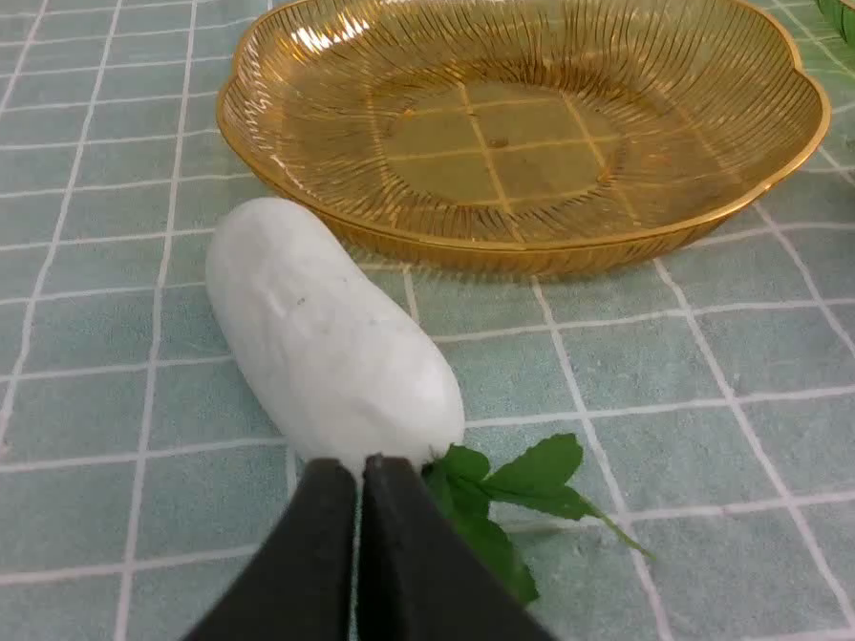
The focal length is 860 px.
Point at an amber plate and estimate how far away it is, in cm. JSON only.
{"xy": [536, 257], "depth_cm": 29.2}
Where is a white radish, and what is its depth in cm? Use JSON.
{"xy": [326, 335], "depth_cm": 23.7}
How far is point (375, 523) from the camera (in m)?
0.096
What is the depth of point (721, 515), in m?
0.245
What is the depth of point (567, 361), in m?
0.292
